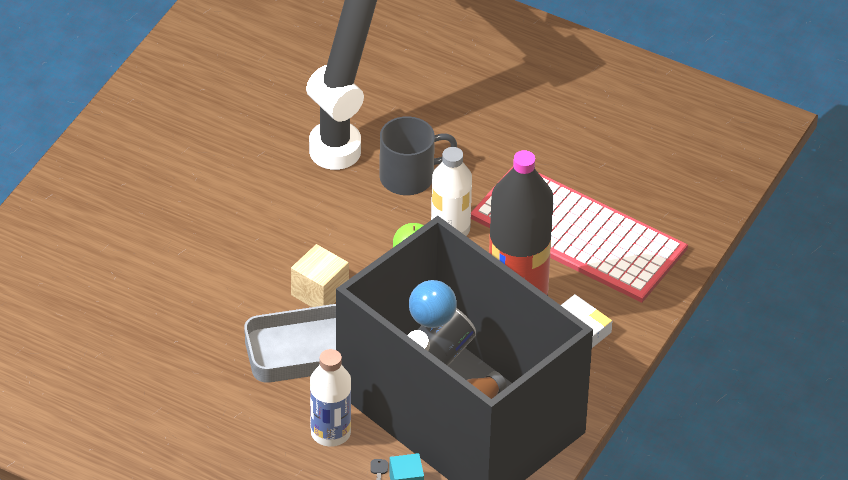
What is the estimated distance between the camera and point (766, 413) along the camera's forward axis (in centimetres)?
601.2

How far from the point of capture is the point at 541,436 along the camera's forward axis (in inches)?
199.24

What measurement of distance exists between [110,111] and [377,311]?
673mm

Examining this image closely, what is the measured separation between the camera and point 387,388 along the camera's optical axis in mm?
5085

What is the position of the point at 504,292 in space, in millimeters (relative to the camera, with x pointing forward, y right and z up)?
(5098, 113, -73)

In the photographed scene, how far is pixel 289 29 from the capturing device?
571.1cm

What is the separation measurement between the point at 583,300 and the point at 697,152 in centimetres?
37.9

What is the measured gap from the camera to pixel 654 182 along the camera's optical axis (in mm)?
5496

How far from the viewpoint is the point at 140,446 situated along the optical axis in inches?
201.91

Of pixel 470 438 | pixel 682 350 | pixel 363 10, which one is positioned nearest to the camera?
pixel 470 438

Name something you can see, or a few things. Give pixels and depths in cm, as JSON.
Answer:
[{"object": "cube", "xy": [318, 277], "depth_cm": 527.2}, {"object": "bottle", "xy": [523, 221], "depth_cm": 512.2}]

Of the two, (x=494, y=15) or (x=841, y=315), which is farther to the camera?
(x=841, y=315)

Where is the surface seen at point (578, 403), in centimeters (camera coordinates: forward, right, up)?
(509.0, 21.6, -22.8)

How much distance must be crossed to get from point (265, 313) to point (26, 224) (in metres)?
0.399

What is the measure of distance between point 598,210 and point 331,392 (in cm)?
60.0

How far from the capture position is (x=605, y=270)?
534.9cm

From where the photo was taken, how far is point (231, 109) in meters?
5.588

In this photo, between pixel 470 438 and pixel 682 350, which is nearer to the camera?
pixel 470 438
